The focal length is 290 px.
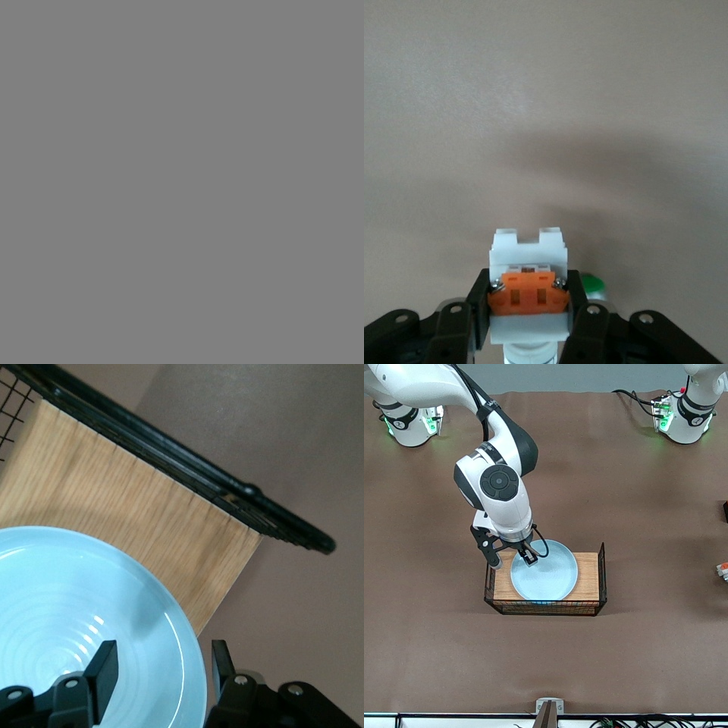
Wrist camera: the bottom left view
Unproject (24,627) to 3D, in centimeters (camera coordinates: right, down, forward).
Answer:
(-9.5, 4.9, 17.5)

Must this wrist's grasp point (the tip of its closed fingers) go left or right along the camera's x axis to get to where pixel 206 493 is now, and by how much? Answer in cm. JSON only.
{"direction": "right", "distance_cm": 2.3}

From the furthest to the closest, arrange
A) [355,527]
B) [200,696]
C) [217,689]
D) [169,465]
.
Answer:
[355,527], [200,696], [217,689], [169,465]

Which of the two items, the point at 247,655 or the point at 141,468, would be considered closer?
the point at 141,468

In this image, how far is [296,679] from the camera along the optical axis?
340 millimetres

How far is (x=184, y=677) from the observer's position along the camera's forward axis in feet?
0.557

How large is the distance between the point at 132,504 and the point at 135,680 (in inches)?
4.23

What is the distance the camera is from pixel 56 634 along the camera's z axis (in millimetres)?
176

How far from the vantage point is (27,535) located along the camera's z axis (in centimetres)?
15.3

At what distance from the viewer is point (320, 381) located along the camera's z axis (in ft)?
0.979

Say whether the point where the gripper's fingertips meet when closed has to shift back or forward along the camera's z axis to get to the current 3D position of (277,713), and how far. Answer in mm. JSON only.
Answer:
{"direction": "back", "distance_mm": 62}

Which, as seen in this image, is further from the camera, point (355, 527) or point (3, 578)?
point (355, 527)

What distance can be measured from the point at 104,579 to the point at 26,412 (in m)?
0.260

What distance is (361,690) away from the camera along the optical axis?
1.107 ft

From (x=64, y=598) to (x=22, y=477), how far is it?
0.242ft

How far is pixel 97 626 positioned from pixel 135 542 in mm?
55

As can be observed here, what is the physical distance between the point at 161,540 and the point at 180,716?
0.106 m

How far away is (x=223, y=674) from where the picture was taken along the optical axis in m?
0.121

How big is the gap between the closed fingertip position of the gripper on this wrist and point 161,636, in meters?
0.010

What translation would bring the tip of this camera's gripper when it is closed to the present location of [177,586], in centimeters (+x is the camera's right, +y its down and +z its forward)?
(0.8, -3.6, 1.1)

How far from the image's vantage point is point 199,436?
1.025ft

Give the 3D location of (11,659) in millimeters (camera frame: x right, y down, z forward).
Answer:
(-104, 70, 178)

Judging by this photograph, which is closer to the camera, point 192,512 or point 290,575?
point 192,512

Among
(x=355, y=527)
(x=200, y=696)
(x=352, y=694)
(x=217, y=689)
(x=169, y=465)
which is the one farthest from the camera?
(x=352, y=694)

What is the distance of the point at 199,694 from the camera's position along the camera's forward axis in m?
0.164

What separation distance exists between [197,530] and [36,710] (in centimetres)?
11.2

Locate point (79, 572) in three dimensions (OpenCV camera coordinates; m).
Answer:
(-0.058, 0.015, 0.165)
